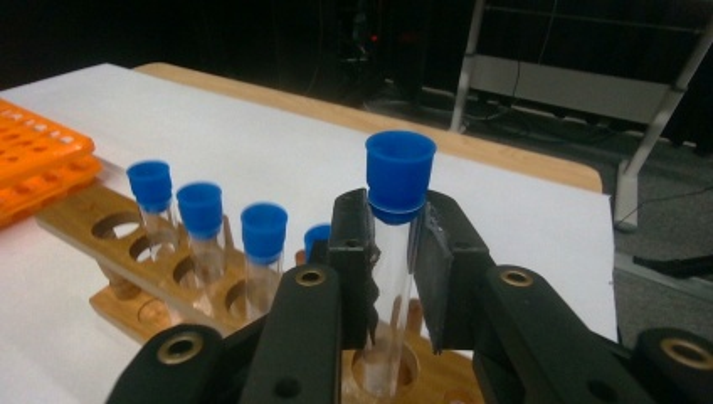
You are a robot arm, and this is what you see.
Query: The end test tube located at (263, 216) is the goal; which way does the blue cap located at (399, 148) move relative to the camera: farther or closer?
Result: farther
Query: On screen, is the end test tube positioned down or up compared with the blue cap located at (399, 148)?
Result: down
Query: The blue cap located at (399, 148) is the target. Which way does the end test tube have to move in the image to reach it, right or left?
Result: right
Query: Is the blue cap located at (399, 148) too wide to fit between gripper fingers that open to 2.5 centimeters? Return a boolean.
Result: false
